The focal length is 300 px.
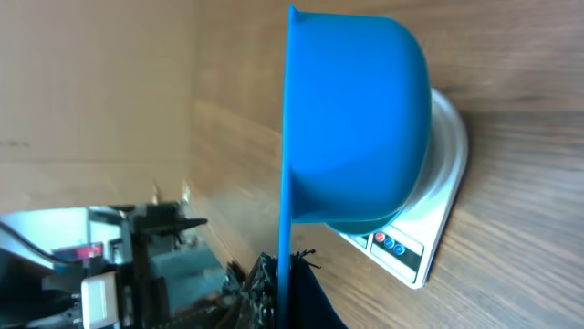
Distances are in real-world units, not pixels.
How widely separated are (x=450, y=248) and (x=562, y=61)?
19.5 centimetres

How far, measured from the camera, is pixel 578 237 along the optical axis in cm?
23.3

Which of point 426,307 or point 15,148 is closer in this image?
point 426,307

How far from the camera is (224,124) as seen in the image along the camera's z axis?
30.97 inches

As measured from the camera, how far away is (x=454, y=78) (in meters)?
0.306

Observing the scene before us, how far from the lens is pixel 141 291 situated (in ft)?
1.035

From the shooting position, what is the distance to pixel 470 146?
0.967 ft

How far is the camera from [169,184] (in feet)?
3.503

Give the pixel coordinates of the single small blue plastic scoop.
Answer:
(357,110)

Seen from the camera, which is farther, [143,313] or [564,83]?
[143,313]

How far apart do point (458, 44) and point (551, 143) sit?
12.8 cm

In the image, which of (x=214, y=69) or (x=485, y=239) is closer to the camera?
(x=485, y=239)

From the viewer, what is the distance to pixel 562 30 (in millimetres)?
238

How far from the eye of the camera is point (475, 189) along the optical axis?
292mm

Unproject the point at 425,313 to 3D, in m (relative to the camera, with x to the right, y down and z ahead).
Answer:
(0.157, 0.174, 0.339)

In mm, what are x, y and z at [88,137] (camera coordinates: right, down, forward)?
(-600, -77, 878)

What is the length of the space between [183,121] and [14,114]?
17.27 inches

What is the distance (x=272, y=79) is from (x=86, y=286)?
0.459m
